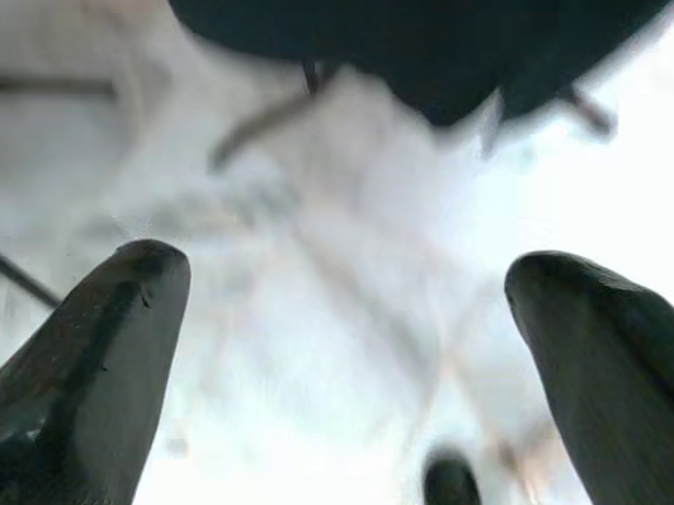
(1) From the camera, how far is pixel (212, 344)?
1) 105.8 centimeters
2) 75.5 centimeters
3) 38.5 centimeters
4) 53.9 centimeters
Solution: 2)
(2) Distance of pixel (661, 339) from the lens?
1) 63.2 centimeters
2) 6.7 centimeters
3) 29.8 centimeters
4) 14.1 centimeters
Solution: 2)
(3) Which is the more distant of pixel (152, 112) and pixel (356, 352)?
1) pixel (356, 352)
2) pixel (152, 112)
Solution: 2)
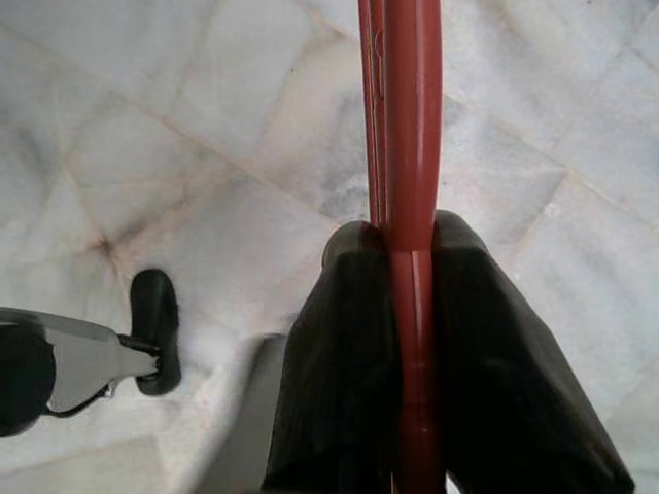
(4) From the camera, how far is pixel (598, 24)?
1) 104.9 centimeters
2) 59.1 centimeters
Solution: 2)
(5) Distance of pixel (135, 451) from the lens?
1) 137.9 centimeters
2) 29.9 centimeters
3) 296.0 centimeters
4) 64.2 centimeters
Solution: 4)
